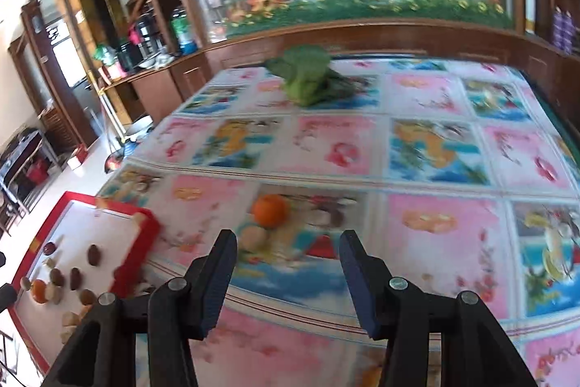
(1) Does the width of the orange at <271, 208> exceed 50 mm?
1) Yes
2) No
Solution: 2) No
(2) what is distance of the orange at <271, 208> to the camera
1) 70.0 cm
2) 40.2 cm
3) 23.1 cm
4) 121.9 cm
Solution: 3) 23.1 cm
